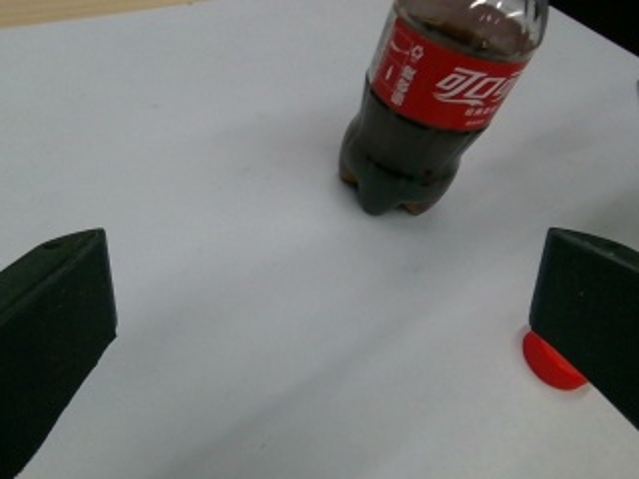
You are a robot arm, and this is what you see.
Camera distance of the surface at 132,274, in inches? It's about 7.3 inches away.
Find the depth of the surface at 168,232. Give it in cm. 20.3 centimeters.
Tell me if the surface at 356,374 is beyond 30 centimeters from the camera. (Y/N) N
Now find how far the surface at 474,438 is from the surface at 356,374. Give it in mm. roughly 53 millimeters
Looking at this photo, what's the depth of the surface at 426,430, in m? Around 0.176 meters.
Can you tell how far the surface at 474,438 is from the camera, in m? Approximately 0.179 meters.
